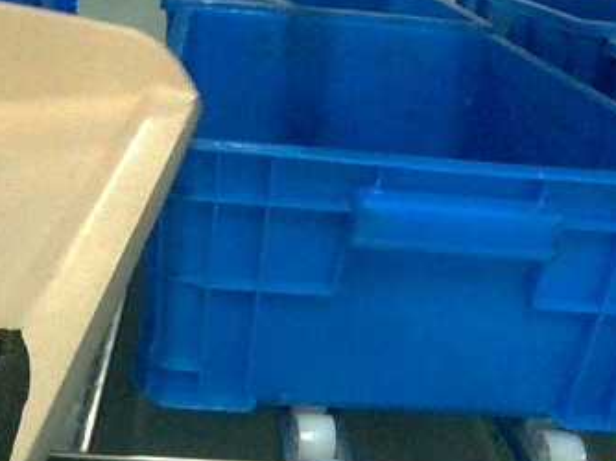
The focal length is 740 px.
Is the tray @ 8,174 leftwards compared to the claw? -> yes
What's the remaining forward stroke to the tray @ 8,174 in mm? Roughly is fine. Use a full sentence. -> The tray @ 8,174 lies ahead of the gripper tips, along the gripper axis, by 191 mm.
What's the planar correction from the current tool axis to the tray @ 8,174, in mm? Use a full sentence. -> To line the gripper up with the tray @ 8,174 in its own frame, it should move 107 mm to the left and 69 mm down.
